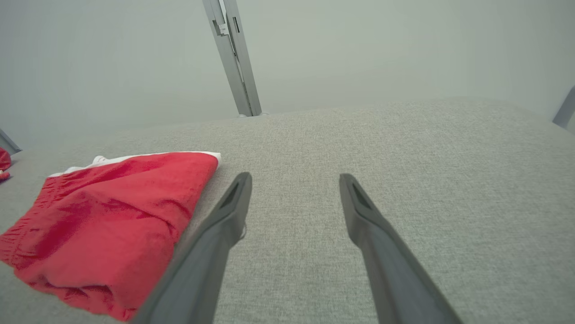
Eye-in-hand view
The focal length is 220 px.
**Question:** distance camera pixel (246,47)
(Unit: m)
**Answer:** 0.59

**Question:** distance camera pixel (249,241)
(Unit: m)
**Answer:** 0.18

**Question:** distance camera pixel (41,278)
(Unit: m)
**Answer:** 0.16

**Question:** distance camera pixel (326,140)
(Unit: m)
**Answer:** 0.28

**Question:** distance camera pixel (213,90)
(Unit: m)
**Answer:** 0.66

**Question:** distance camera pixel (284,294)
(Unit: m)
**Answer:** 0.15

